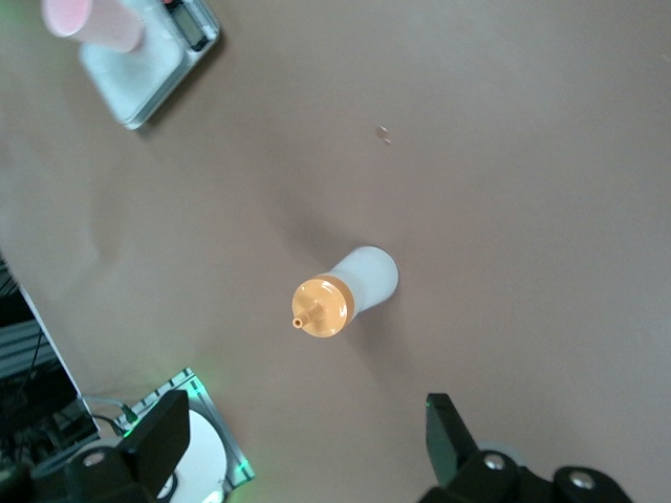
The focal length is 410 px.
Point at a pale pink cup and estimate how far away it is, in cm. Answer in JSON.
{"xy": [108, 23], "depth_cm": 49.2}
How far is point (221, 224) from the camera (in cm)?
57.6
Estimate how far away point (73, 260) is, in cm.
70.1
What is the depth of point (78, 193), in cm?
67.8
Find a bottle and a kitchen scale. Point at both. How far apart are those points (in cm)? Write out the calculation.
Bottle: at (362, 282), depth ≈ 39.9 cm
Kitchen scale: at (133, 81), depth ≈ 56.0 cm
Difference across the image ≈ 40.8 cm
Depth difference = 56.0 − 39.9 = 16.1 cm
Straight-line distance = √(difference across the image² + depth difference²) = √(40.8² + 16.1²) = 43.9 cm
